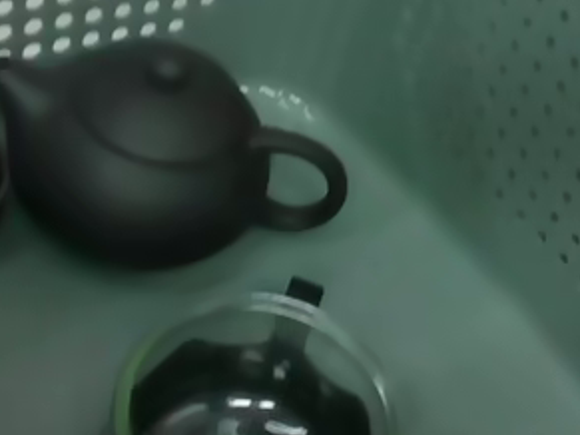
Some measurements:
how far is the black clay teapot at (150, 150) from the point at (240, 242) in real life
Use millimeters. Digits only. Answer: 60
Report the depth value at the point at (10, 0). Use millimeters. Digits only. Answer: 364
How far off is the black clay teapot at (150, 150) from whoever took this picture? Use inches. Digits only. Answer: 14
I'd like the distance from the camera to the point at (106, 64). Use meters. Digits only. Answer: 0.37
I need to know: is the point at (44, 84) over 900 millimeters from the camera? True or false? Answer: false
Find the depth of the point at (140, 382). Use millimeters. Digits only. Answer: 312
